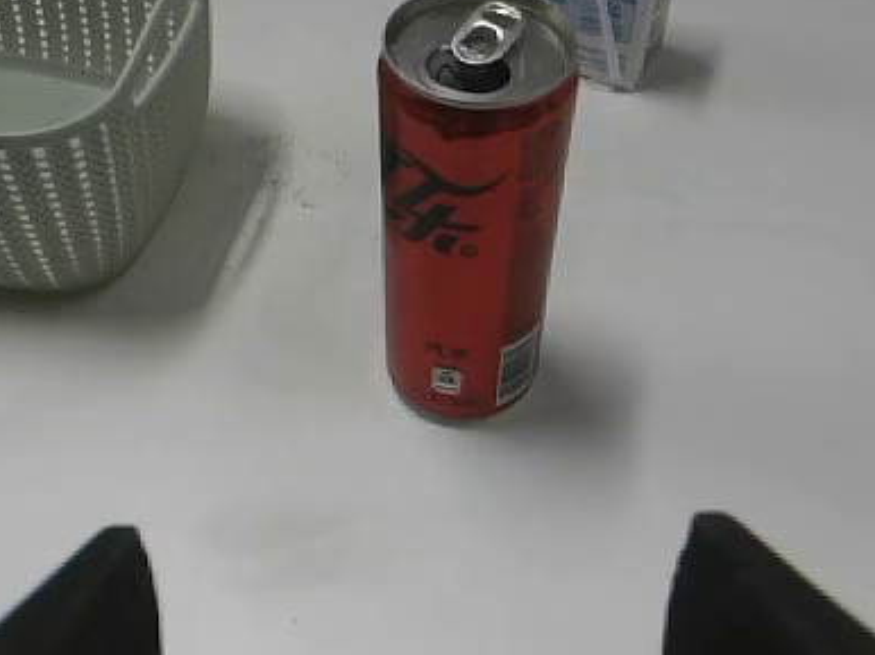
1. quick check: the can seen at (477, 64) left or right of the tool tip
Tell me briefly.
Right, as far as I can tell.
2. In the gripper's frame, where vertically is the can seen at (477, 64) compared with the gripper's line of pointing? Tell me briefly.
Moving 2.9 cm up aligns it.
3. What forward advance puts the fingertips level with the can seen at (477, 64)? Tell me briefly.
Approximately 19.5 cm.
